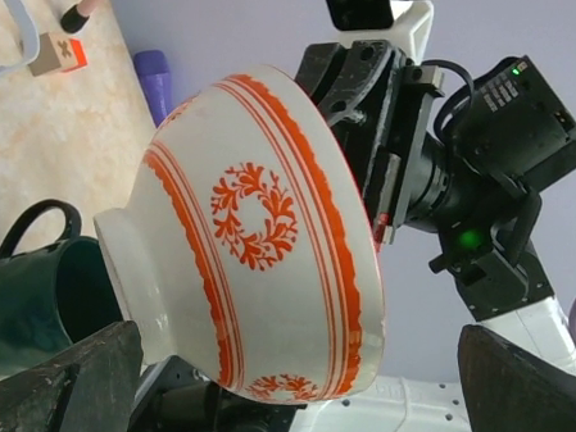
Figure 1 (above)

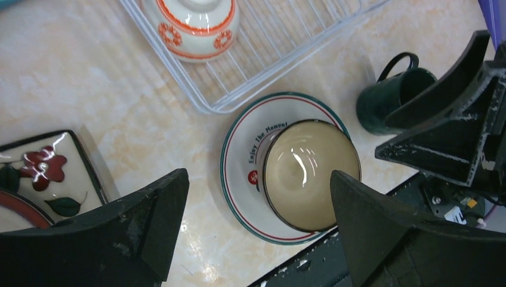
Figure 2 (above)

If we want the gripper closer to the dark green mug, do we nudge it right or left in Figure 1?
left

